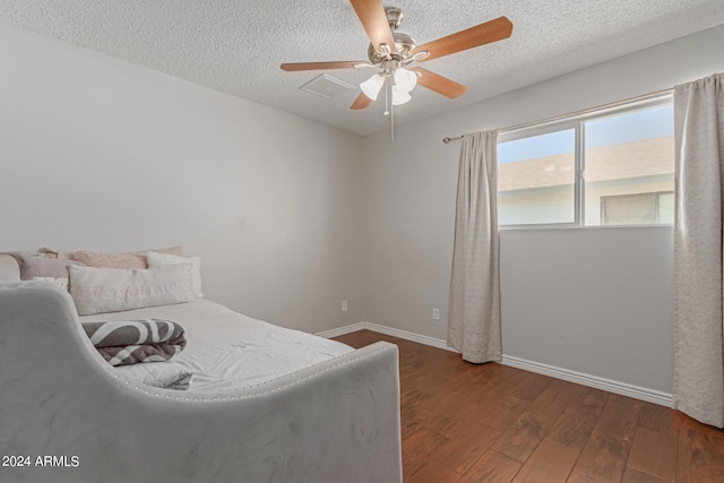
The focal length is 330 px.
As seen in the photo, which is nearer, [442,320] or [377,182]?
[442,320]

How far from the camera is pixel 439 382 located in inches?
100

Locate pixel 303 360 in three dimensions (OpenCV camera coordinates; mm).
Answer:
(-216, 441, 1233)

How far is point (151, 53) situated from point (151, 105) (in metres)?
0.38

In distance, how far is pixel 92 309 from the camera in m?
1.81

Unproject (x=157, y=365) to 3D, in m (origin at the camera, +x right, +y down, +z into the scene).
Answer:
(-0.52, 0.32, 0.85)

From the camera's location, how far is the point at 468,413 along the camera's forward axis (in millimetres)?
2090

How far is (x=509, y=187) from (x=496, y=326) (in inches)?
49.6

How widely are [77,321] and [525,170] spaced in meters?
3.17

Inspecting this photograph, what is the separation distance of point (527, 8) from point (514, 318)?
2268 mm

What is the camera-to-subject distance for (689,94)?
6.76 feet

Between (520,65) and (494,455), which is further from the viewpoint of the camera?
(520,65)

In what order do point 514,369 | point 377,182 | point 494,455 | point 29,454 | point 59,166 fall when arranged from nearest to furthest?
point 29,454, point 494,455, point 59,166, point 514,369, point 377,182

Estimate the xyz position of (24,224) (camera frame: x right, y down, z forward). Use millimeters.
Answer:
(-2077, -104, 2045)

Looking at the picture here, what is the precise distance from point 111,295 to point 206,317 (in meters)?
0.56

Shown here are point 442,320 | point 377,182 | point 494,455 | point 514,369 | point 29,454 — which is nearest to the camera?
point 29,454

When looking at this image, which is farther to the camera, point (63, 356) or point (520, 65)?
point (520, 65)

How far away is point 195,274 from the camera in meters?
2.35

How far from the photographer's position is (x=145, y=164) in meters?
2.52

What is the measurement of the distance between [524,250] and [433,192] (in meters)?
1.07

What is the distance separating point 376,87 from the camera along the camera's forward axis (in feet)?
6.32

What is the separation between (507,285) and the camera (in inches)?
116

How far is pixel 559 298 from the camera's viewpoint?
2.65 meters
